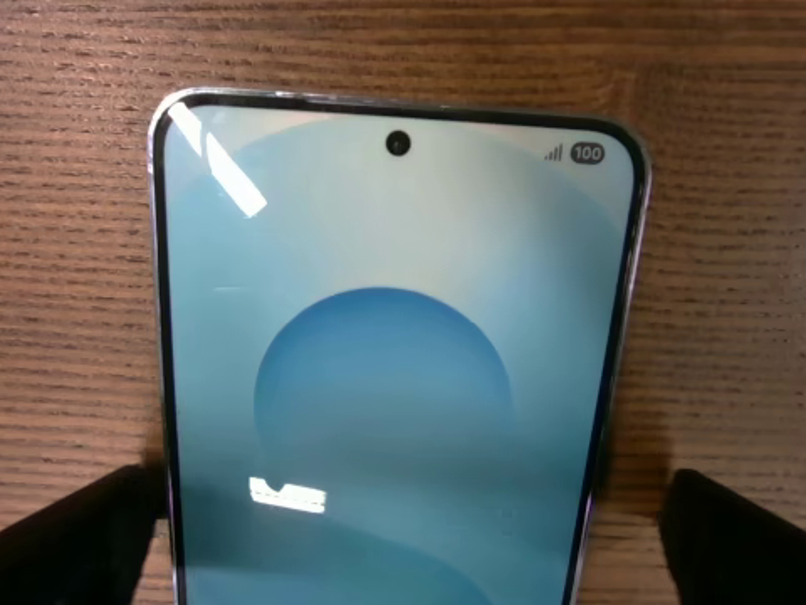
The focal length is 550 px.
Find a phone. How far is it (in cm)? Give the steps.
Location: (398, 241)
Endpoints: (162, 347), (620, 347)
Apparent span = 620 - 162 = 458 px
Actual span ≈ 7.7 cm
Depth = focal length * actual span / apparent span = 550 * 7.7 / 458 = 9.2 cm
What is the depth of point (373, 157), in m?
0.082
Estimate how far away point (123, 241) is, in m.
0.088
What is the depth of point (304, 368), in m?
0.091
